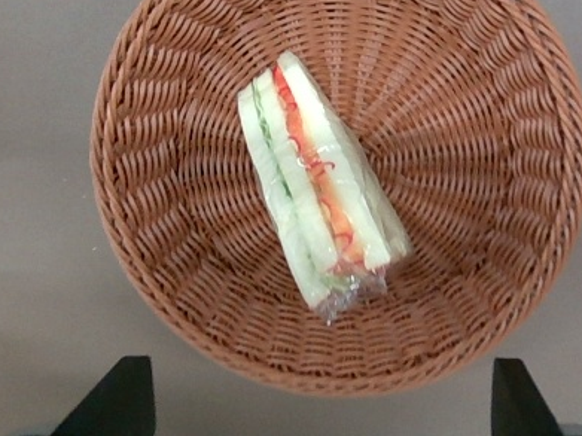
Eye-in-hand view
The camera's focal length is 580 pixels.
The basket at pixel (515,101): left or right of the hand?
right
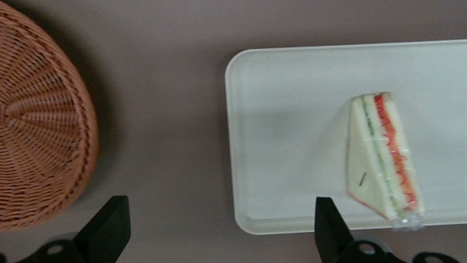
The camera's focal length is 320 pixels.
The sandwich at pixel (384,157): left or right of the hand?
right
